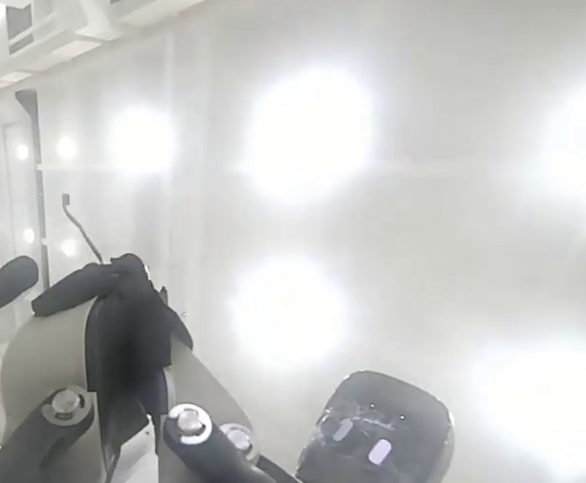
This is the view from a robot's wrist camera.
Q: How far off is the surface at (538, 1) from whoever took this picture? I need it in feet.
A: 7.4 feet
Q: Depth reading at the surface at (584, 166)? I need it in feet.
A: 6.8 feet
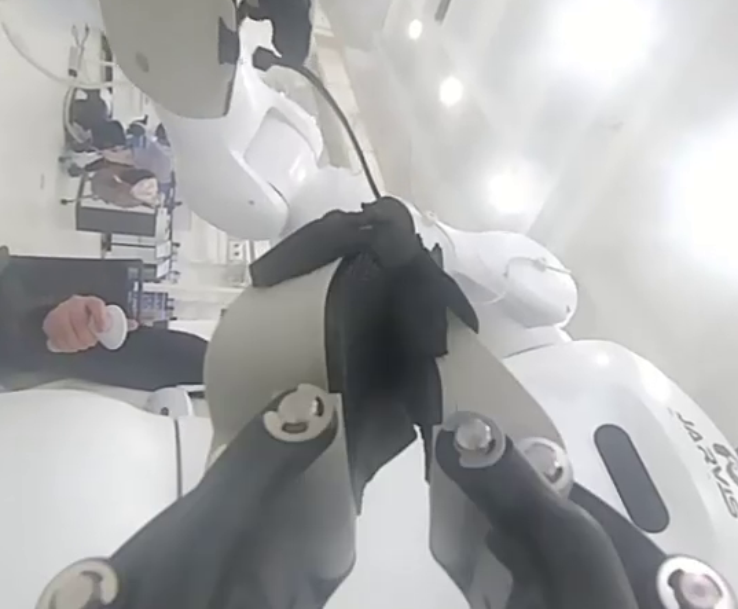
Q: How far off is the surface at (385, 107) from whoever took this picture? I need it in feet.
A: 21.7 feet
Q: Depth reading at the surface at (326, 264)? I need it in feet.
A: 0.4 feet
